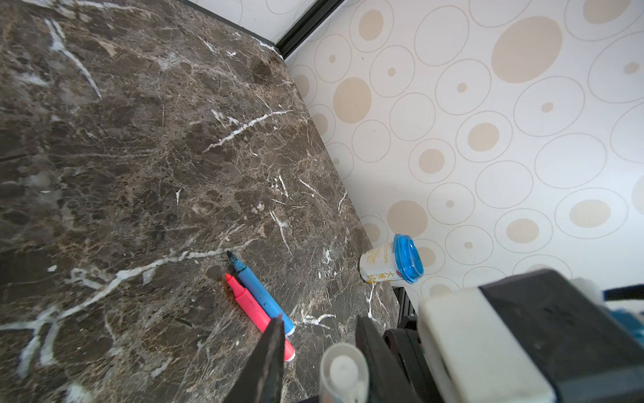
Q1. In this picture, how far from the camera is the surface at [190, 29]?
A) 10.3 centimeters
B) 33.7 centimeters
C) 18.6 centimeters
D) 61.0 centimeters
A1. B

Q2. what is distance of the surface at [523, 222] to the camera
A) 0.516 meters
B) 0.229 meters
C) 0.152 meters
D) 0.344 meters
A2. A

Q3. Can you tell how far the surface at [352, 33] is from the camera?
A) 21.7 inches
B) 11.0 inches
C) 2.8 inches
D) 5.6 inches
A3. A

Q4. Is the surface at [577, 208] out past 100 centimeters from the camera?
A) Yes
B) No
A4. B

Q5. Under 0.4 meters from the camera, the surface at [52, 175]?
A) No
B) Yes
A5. B

